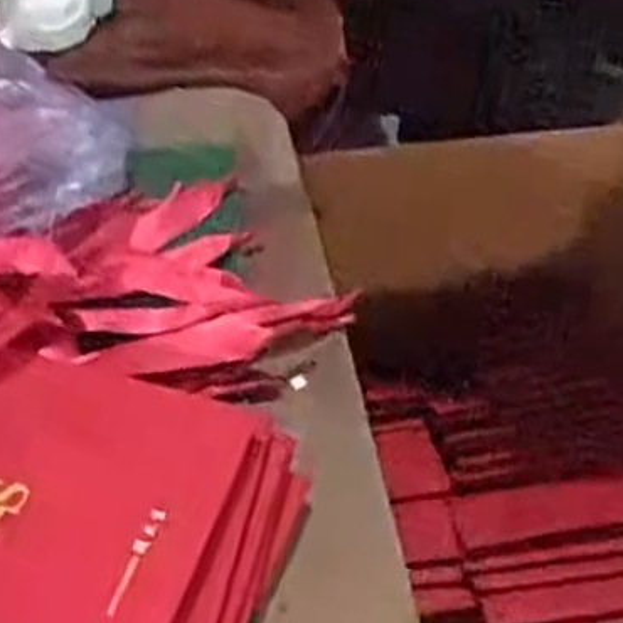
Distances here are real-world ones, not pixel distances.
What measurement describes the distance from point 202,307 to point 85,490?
125mm

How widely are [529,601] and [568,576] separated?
3.2 centimetres

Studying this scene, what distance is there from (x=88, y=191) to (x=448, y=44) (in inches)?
16.59

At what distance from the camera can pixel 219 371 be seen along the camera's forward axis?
46.2cm

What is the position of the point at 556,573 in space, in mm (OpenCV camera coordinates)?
(162, 173, 681)

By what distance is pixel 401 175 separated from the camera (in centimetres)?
74.9

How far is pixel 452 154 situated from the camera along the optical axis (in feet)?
2.36

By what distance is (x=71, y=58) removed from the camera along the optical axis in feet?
2.12

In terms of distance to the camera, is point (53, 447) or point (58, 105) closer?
point (53, 447)

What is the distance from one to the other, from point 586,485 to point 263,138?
14.14 inches

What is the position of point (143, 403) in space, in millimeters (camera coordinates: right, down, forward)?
(-68, 37, 413)

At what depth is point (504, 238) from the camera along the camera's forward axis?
80.1 cm

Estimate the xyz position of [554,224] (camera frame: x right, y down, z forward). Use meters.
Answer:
(0.186, -0.066, 0.776)

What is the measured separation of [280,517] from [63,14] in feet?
1.26

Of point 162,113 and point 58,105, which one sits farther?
point 162,113

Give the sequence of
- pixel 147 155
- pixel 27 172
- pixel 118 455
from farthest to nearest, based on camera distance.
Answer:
pixel 147 155 → pixel 27 172 → pixel 118 455

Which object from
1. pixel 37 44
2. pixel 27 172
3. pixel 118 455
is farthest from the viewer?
pixel 37 44

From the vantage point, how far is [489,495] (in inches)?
28.70

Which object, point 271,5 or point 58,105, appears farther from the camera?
point 271,5

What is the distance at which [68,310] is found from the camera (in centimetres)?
48.4

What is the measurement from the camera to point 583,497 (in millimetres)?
741

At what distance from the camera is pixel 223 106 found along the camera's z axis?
0.59 meters

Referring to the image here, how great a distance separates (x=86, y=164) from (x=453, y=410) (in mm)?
394
